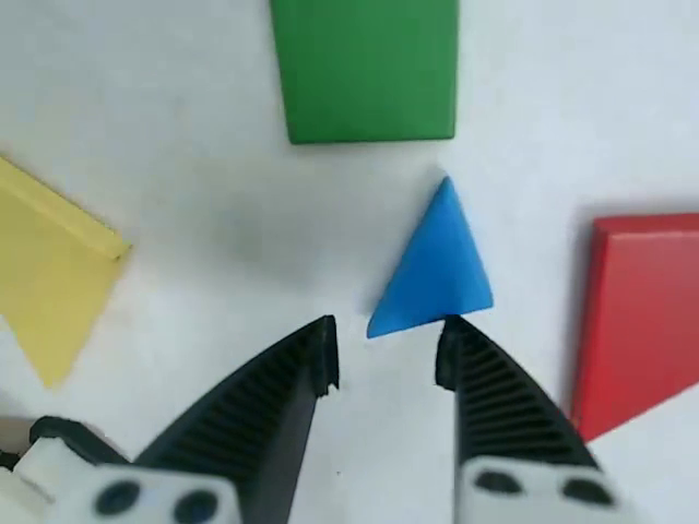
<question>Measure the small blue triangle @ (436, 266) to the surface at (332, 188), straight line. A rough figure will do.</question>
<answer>32 millimeters</answer>
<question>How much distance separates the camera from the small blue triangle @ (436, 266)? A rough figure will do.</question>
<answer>124 millimeters</answer>
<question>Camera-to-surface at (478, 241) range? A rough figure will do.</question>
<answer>120 millimeters</answer>
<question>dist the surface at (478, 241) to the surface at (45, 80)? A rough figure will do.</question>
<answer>111 millimeters</answer>
